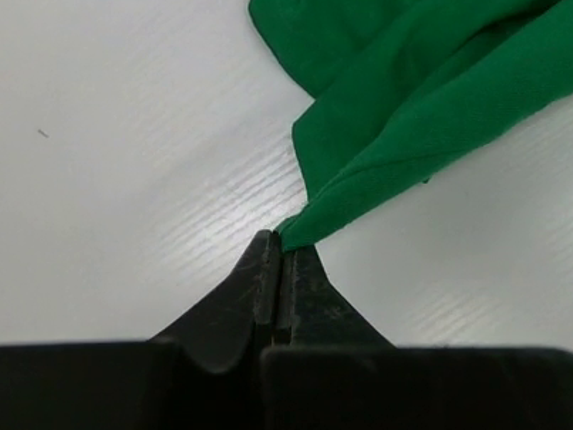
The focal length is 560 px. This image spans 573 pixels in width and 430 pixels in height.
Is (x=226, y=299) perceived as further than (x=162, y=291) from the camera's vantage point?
No

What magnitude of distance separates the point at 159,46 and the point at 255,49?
0.049m

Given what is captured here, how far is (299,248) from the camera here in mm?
131

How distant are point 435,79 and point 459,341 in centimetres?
12.4

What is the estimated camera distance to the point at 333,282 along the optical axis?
0.894ft

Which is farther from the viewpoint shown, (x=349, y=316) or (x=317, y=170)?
(x=317, y=170)

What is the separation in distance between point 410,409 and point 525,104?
0.219 m

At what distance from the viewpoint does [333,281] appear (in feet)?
0.893

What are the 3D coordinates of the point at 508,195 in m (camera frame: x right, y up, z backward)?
(0.104, 0.009, -0.255)

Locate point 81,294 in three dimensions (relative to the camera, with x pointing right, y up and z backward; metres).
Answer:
(-0.106, -0.040, -0.295)

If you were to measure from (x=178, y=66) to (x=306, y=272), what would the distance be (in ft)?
0.632

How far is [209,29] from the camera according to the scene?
271 millimetres

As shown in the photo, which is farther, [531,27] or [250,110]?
[250,110]

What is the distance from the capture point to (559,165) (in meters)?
0.250

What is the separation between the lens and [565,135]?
249mm

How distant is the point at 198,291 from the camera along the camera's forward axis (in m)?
0.284

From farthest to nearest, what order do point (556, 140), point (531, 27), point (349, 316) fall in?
point (556, 140), point (531, 27), point (349, 316)

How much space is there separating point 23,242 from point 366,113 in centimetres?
19.0

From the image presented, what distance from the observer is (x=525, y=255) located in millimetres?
257

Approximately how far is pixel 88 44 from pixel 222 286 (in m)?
0.221

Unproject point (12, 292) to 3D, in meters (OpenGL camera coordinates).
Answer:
(-0.144, -0.041, -0.301)

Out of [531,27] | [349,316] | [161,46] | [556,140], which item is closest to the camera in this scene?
[349,316]

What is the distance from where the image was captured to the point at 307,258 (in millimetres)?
123
